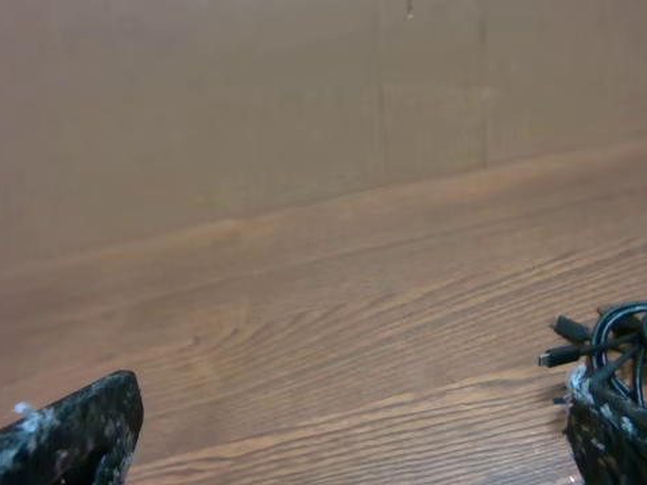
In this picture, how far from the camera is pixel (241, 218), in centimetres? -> around 61.6 cm
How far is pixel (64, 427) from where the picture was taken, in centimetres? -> around 7.4 cm
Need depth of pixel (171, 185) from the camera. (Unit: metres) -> around 0.600 m
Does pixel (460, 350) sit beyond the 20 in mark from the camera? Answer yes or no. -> no
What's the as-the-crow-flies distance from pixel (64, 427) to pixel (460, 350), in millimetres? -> around 298 mm
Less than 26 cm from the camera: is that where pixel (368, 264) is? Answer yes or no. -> no
